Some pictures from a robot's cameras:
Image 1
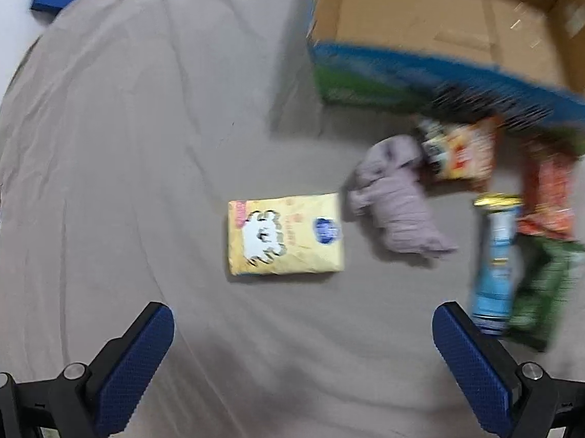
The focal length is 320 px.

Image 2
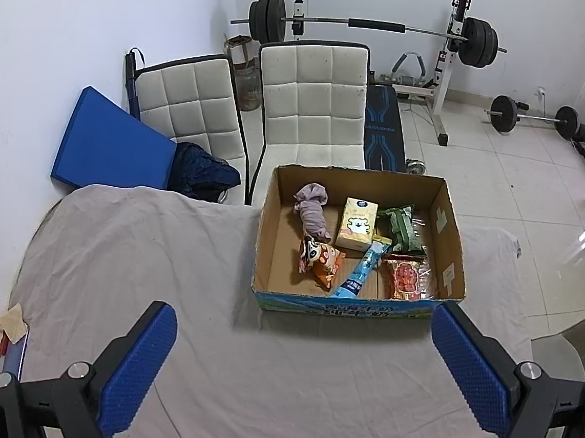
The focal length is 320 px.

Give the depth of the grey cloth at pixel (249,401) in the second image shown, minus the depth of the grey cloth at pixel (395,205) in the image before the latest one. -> 14.7 cm
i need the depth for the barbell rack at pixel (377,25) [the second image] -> ~147.2 cm
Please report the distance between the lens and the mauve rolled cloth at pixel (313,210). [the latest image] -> ~59.5 cm
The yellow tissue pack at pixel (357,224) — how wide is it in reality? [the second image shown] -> ~6.2 cm
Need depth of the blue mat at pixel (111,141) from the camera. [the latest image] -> ~80.4 cm
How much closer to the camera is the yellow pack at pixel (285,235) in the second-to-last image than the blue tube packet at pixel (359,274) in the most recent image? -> 26.2 cm
